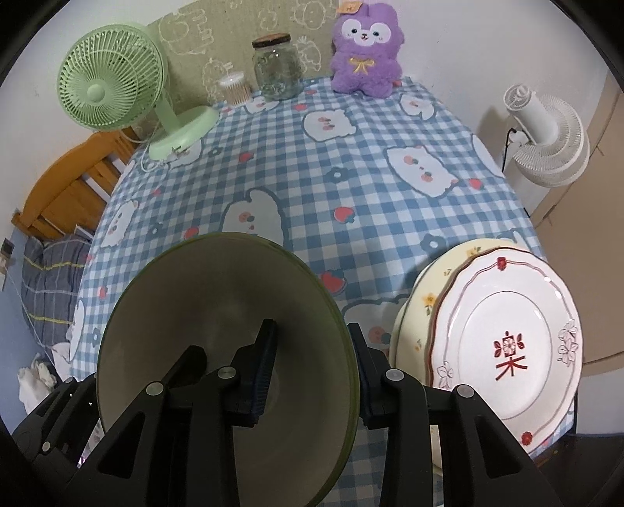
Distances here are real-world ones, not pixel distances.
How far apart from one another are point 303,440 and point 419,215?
0.24 m

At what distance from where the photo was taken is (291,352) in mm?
116

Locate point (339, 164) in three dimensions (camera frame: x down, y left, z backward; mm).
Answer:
(-132, -38, -287)

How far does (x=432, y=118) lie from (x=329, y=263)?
324mm

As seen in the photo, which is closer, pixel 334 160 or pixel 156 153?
pixel 334 160

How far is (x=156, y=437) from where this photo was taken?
4.4 centimetres

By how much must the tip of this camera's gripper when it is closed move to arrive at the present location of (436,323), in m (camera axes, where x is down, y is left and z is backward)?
(0.002, -0.087, -0.018)

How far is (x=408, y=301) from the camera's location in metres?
0.17

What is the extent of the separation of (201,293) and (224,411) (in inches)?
2.93

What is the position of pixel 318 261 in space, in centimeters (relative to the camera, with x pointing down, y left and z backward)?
(-0.6, -0.8, -23.3)

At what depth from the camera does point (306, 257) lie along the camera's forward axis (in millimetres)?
237

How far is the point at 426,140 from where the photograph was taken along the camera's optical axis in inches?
11.56

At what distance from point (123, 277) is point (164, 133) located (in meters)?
0.32

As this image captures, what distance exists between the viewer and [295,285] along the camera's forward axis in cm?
9.3

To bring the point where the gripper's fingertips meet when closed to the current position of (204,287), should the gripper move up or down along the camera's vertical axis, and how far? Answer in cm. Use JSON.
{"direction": "up", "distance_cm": 2.6}

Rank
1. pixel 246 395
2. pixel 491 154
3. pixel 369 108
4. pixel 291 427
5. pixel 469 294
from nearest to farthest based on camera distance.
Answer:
1. pixel 246 395
2. pixel 291 427
3. pixel 469 294
4. pixel 369 108
5. pixel 491 154

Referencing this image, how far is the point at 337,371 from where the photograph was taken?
0.258 ft

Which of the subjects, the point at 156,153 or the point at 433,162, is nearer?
the point at 433,162

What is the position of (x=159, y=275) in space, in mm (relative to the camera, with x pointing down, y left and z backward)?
(4, 79, -108)

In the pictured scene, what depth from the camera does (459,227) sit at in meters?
0.23

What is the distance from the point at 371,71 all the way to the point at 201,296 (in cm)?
44.9

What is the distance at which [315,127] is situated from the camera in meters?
0.33

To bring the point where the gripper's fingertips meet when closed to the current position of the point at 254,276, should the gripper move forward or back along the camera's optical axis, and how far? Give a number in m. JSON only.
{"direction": "back", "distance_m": 0.020}

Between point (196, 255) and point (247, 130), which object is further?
point (247, 130)

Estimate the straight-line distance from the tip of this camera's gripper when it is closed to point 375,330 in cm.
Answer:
9.0

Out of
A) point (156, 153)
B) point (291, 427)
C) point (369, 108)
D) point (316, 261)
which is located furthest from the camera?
point (156, 153)

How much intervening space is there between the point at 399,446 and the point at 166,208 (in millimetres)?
375
